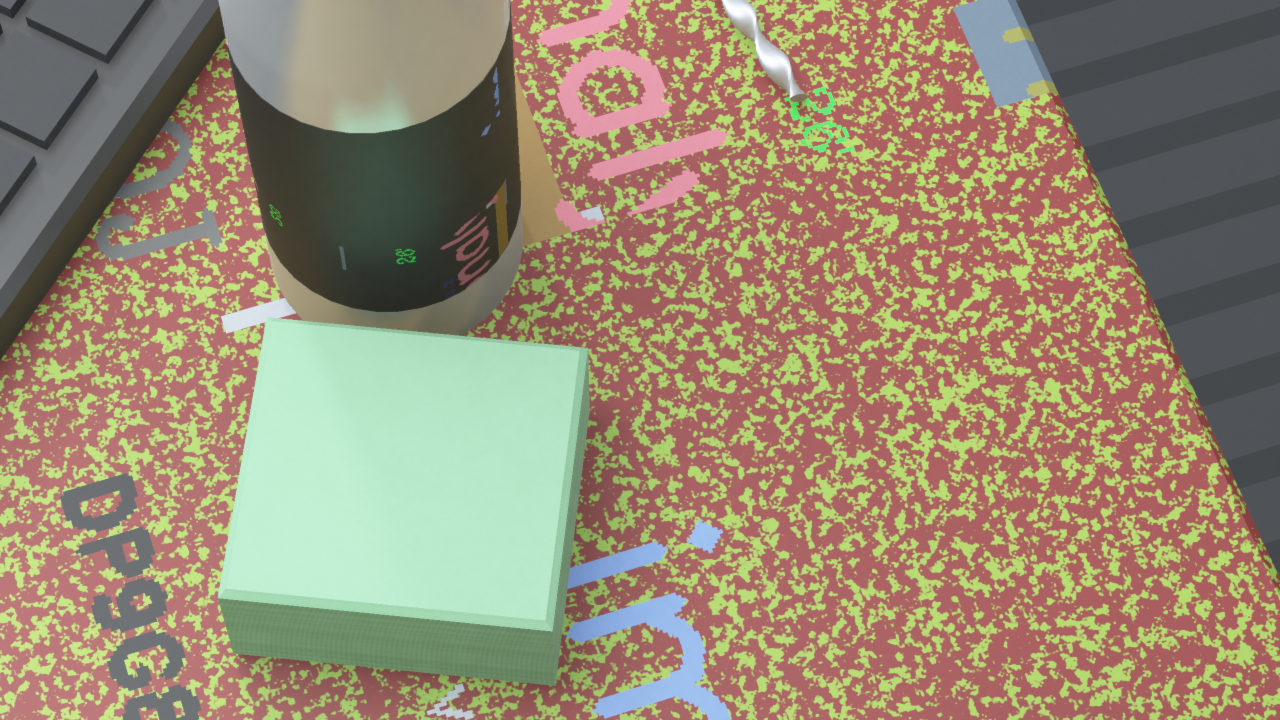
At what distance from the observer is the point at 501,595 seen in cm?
51.0

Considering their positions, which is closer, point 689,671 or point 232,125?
point 689,671

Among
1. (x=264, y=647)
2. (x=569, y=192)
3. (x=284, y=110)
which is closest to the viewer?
(x=284, y=110)

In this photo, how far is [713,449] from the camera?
21.62 inches

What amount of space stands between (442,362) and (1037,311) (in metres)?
0.10

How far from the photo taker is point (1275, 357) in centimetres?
126.7

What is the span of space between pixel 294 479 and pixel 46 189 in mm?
74

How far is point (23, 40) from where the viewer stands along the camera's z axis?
0.56 metres

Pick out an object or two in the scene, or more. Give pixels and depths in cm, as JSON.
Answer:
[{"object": "block", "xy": [407, 501], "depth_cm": 51.7}]

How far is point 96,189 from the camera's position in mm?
559

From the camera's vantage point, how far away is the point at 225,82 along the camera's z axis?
580 mm

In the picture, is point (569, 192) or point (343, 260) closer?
point (343, 260)

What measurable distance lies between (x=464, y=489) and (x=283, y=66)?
0.248ft

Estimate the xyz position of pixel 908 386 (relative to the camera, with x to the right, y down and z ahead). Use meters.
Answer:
(0.044, 0.004, 0.554)

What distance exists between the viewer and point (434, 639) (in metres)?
0.52

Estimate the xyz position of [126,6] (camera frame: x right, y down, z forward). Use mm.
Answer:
(-87, -60, 567)

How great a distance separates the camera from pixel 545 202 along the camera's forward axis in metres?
0.57

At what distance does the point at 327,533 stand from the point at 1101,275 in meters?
0.14
